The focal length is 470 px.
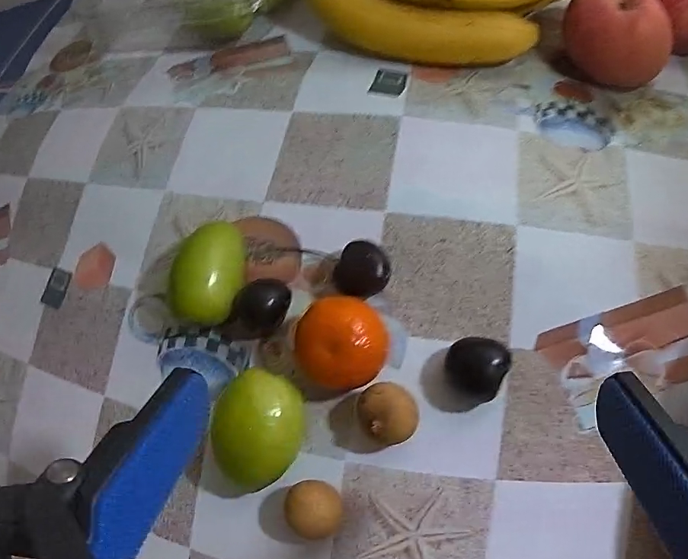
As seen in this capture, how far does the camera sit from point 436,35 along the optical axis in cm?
25.0

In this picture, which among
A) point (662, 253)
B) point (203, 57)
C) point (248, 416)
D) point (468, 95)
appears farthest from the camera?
point (203, 57)

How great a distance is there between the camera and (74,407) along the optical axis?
0.737 ft

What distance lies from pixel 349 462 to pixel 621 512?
5.04 inches

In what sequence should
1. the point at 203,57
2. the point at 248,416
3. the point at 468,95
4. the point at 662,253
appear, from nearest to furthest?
the point at 248,416 < the point at 662,253 < the point at 468,95 < the point at 203,57

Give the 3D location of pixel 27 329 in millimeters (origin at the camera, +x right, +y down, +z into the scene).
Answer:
(-201, 36, 247)

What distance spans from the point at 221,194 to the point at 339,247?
78 millimetres

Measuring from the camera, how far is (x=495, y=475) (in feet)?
0.610

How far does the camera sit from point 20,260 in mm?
266

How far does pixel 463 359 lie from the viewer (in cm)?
18.8

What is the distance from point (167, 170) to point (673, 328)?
0.981ft

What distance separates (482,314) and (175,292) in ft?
0.467

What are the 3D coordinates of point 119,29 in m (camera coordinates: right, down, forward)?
(-0.193, -0.198, 0.314)

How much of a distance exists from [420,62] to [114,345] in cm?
25.1

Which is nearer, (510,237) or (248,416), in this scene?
(248,416)

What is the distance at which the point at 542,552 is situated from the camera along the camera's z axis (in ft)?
0.554

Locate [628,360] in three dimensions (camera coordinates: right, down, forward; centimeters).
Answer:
(13.4, 4.2, 19.2)

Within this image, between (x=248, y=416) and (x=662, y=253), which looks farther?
(x=662, y=253)

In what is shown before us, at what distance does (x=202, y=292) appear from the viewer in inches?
8.09

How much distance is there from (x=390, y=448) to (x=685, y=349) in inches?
6.05

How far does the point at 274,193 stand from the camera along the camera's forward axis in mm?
251

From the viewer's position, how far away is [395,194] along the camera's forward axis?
23.9 cm

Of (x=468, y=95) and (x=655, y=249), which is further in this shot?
(x=468, y=95)
